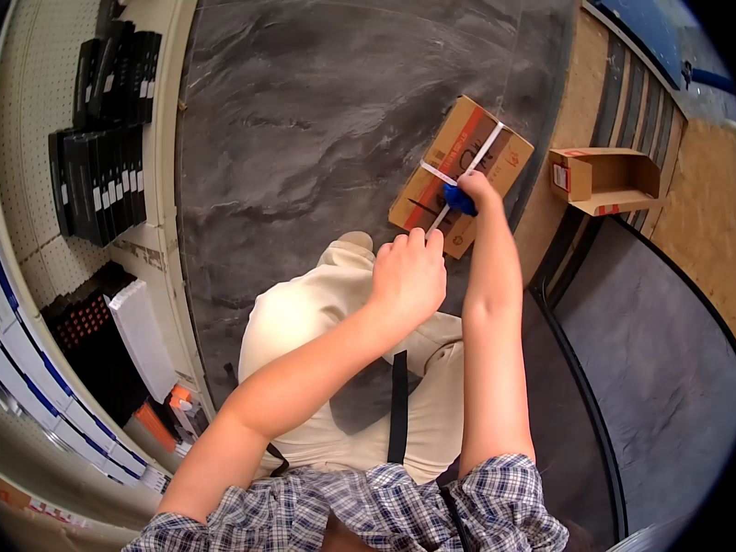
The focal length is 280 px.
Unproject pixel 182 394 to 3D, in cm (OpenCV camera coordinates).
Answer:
(-90.4, 60.7, 108.6)

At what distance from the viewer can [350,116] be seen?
57.3cm

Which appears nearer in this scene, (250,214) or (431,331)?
(431,331)

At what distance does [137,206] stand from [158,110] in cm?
27.3

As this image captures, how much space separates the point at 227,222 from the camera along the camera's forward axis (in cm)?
73.4

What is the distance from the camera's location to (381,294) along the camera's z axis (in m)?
0.291

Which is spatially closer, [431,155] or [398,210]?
[431,155]

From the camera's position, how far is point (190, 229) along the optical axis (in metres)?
0.768

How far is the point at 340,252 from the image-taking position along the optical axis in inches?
27.40

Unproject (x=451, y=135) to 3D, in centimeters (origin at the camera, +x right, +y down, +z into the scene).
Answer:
(18.2, -29.3, 52.5)

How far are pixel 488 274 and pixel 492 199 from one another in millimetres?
152

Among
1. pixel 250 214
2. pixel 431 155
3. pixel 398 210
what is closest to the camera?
pixel 431 155

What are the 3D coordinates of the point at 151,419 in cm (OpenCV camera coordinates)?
(-111.6, 78.3, 101.9)

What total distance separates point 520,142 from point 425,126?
0.222 metres

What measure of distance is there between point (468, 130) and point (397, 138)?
0.169 metres

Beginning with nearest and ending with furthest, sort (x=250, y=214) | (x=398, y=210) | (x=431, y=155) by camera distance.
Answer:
(x=431, y=155) → (x=398, y=210) → (x=250, y=214)

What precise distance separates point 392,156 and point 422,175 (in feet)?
0.322

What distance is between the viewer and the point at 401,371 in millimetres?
555

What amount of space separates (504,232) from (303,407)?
0.355 m

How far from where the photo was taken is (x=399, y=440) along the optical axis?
1.439ft

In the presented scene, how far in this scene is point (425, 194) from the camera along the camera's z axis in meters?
0.593

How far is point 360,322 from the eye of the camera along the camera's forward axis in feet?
0.906
